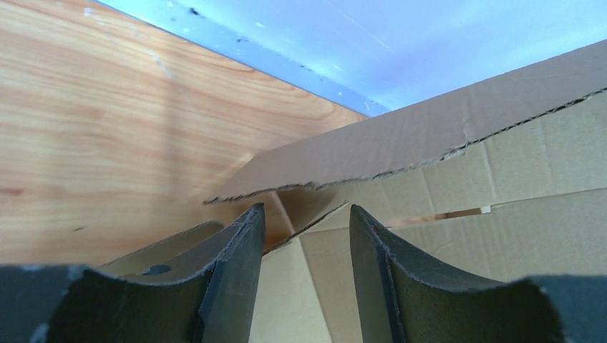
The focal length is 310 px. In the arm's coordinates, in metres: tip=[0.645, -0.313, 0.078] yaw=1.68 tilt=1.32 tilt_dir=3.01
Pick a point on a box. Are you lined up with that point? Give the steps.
Box: at (473, 168)
Going straight down, the gripper lands at: (241, 224)
Error right in the image ~ 0.054 m
Error up in the image ~ 0.021 m
Image right, in the arm's axes = (cos(yaw), sin(yaw)) = (cos(1.68), sin(1.68)) = (-0.109, 0.994)
Image up, in the arm's axes = (-sin(yaw), cos(yaw)) = (-0.994, -0.109)
Move = error right * image right + error up * image up = 0.054 * (-0.109, 0.994) + 0.021 * (-0.994, -0.109) = (-0.027, 0.051) m
Goal = tip + move = (0.645, -0.313) + (-0.027, 0.051) = (0.618, -0.262) m
Distance to move = sqrt((-0.027)**2 + 0.051**2) = 0.058 m
Lined up (within 0.02 m)? 0.058 >= 0.02, so no
